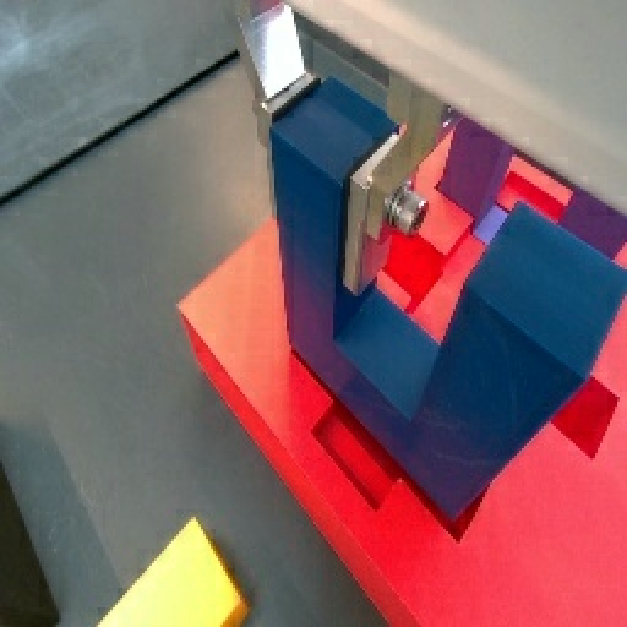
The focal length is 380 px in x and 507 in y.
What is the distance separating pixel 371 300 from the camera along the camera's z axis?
0.180 m

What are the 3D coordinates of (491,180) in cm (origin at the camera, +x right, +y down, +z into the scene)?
(11.1, -6.0, 22.9)

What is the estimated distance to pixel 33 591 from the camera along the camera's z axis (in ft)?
0.618

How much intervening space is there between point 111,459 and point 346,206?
0.197 meters

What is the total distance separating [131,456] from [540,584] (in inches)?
8.66

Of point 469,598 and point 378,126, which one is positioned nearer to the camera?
point 378,126

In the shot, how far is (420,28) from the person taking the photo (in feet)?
0.231

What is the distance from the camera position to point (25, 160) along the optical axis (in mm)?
336

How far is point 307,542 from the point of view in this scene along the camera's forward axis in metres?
0.213

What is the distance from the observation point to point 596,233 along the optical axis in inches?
7.75

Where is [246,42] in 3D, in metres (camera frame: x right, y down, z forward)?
(-0.019, -0.064, 0.120)

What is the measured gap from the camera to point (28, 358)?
26.6 cm

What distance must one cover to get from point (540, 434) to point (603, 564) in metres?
0.044

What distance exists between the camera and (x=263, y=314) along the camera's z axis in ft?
0.705

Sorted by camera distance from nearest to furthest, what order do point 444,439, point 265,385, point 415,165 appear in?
point 415,165 → point 444,439 → point 265,385

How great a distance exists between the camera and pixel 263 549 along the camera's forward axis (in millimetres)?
211

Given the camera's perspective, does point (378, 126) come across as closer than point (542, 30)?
No

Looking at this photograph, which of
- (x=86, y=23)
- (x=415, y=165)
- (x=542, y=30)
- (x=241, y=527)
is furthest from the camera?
(x=86, y=23)

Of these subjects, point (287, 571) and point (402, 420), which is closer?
point (402, 420)

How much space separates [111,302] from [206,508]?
143 millimetres

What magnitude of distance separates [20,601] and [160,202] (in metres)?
0.234

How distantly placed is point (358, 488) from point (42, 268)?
0.914 ft

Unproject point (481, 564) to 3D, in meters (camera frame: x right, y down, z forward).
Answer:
(0.073, 0.079, 0.159)
